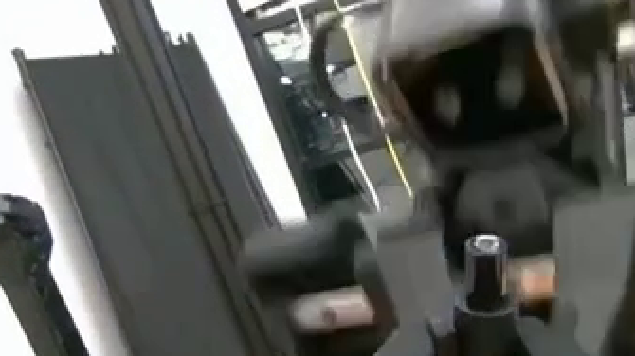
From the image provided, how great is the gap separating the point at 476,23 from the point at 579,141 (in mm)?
50

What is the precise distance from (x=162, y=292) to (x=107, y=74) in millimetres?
1102

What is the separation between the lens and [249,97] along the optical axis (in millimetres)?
3800

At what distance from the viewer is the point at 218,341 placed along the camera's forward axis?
127.71 inches

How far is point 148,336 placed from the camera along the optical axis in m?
3.137

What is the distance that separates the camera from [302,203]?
388.8 cm

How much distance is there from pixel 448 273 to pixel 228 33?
3803 mm

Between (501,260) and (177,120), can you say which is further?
(177,120)

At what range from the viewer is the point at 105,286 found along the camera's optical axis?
10.453 feet

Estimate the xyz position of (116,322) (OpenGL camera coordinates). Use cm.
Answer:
(-98.6, -73.1, -320.5)

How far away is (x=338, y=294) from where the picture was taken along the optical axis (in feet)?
0.627

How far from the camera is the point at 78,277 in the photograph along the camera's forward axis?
3180 millimetres

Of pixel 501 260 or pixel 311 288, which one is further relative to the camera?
pixel 311 288

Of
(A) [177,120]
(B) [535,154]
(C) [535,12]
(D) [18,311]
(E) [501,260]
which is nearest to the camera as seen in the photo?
(E) [501,260]

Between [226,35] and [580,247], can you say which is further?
[226,35]

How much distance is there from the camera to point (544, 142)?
0.617 ft

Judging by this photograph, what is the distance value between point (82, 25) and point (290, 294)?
11.537 ft

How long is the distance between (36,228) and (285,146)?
3.153 metres

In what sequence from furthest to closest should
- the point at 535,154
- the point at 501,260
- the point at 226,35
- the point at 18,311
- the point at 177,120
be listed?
the point at 226,35, the point at 18,311, the point at 177,120, the point at 535,154, the point at 501,260

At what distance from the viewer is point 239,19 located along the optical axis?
12.738 feet

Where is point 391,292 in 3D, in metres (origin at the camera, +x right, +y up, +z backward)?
(0.021, -0.033, -0.174)

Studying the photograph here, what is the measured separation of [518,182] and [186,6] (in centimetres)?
377.1

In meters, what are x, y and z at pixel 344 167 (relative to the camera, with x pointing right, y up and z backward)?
(0.179, 0.060, -3.889)
